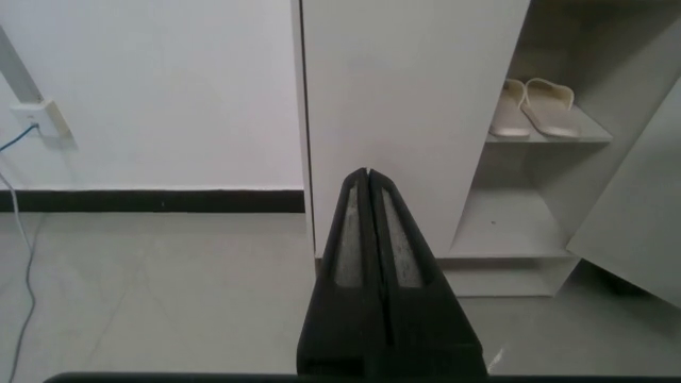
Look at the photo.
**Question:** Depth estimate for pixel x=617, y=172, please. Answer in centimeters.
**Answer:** Looks like 55.4cm.

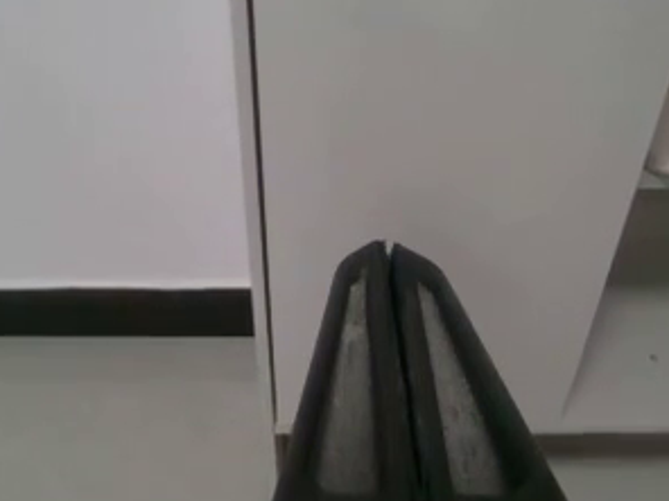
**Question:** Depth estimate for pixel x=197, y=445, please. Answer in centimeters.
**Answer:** Looks like 82.6cm.

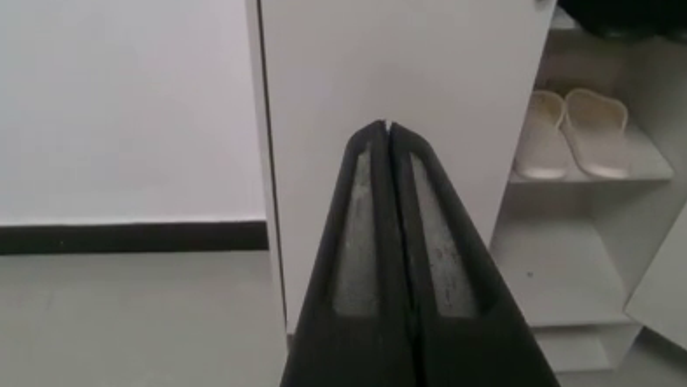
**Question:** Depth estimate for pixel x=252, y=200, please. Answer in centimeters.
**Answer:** Looks like 101.2cm.

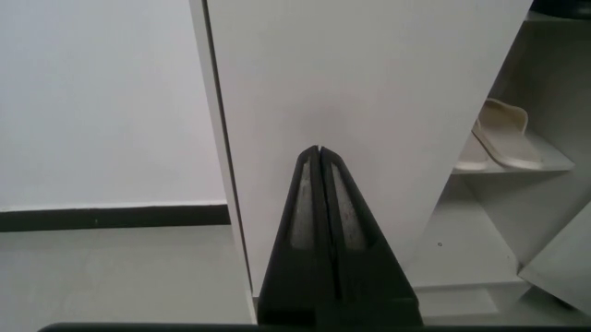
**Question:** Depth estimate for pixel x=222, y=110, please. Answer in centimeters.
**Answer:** Looks like 27.2cm.

